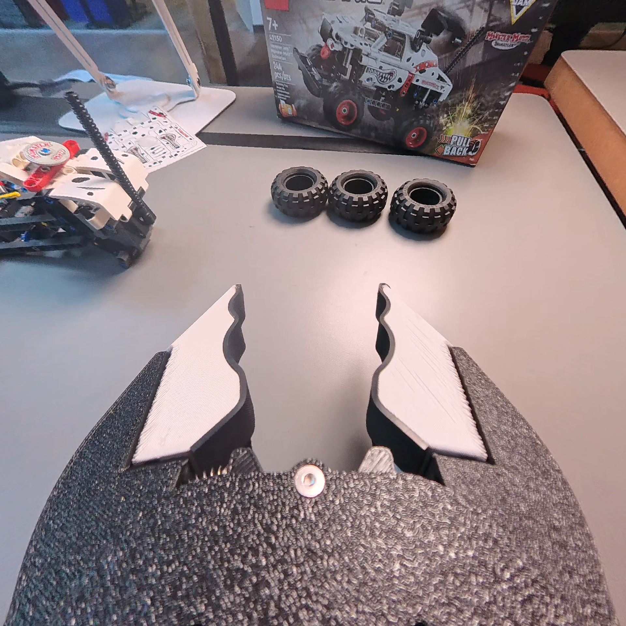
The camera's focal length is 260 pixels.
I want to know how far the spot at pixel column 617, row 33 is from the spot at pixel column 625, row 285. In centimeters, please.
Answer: 181.3cm
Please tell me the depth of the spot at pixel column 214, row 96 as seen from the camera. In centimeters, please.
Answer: 40.6cm
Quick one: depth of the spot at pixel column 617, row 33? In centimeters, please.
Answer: 111.5cm
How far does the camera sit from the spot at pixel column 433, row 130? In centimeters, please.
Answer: 28.1cm
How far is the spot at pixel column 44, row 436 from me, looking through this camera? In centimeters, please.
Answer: 16.5cm
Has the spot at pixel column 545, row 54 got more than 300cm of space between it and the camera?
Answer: No
